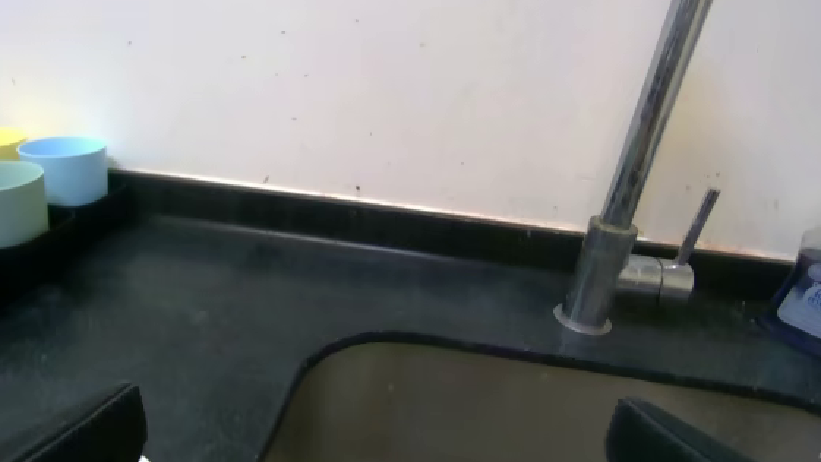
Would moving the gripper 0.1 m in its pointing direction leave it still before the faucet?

Yes.

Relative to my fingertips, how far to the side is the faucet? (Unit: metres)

right by 0.178

